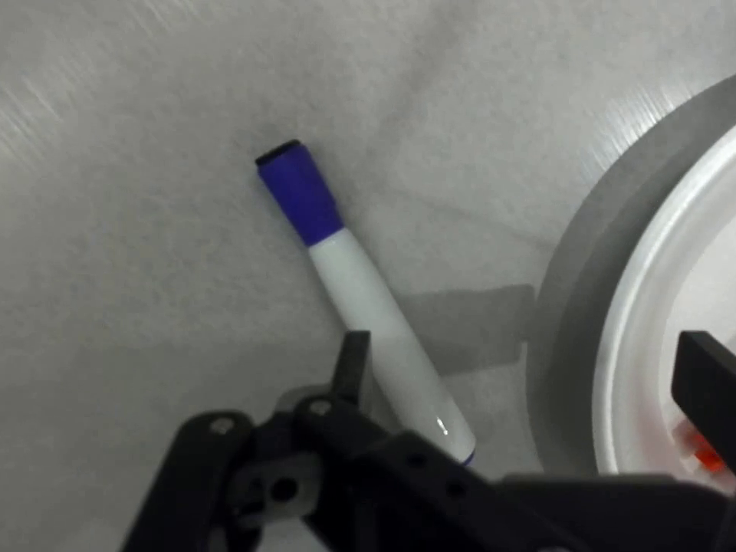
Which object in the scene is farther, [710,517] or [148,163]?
[148,163]

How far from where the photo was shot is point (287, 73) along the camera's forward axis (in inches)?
7.44

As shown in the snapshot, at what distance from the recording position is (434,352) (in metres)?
0.21

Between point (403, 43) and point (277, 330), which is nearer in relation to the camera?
point (403, 43)

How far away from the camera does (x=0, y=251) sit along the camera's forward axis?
20.3cm

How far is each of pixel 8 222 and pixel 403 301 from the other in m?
0.14

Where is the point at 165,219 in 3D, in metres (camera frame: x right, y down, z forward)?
(-0.070, -0.019, 0.200)

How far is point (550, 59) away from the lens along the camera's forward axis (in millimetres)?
187

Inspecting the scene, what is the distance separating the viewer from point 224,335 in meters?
0.21

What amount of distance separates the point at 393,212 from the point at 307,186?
0.113 ft

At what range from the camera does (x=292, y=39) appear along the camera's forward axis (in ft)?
0.61

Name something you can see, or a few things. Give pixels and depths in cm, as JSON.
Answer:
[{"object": "plate", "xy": [635, 322], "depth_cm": 18.3}, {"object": "blue-purple cap", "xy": [301, 195], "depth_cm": 18.0}]

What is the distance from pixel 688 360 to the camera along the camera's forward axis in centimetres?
14.4

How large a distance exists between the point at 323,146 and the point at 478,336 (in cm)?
8.9

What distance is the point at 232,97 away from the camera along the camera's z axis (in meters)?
0.19

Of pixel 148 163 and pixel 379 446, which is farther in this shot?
pixel 148 163

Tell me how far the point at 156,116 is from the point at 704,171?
17.7 centimetres

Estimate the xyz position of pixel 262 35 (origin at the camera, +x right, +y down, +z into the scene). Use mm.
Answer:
(-34, -78, 186)
